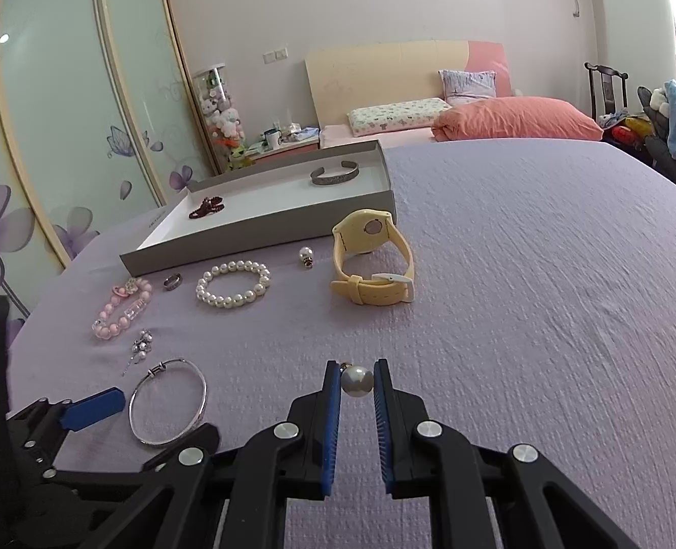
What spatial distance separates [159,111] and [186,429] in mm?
2060

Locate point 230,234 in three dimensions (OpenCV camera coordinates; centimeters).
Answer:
(-10.6, -4.0, 29.3)

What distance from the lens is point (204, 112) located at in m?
1.867

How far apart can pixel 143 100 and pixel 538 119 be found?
2.022m

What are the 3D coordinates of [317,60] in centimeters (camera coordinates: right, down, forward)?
(-16.5, -150.1, 181.6)

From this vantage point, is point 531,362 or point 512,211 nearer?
point 531,362

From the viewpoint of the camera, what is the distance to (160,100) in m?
1.537

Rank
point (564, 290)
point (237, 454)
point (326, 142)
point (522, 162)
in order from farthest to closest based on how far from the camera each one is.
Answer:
point (326, 142) → point (522, 162) → point (564, 290) → point (237, 454)

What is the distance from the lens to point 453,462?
0.199ft

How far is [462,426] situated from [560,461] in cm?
5.4

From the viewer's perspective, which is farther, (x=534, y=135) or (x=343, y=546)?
(x=534, y=135)

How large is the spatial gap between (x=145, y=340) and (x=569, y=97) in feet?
10.354

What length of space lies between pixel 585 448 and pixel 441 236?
0.200m

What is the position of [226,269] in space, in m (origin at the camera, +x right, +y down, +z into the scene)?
(-0.106, -0.006, 0.283)

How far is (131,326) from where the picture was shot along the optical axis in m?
0.256

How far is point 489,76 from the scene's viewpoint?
5.718ft

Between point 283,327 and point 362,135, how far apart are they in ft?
5.780

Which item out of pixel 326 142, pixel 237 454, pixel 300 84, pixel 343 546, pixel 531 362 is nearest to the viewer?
pixel 237 454

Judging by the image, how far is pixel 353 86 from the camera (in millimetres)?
1918

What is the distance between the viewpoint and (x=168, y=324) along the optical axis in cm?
24.4

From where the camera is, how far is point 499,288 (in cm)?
19.4

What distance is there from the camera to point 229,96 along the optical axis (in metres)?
1.893
